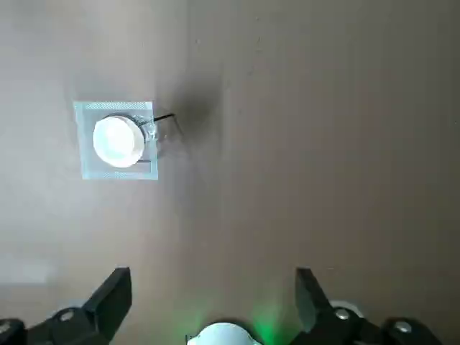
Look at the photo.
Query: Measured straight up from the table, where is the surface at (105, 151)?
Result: 142 millimetres.
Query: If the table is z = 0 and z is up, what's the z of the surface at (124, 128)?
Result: 137 millimetres.
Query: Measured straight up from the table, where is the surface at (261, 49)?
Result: 0 millimetres.
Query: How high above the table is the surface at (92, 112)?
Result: 127 millimetres.
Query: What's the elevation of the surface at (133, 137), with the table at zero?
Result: 134 millimetres.
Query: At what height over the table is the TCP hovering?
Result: 427 millimetres.
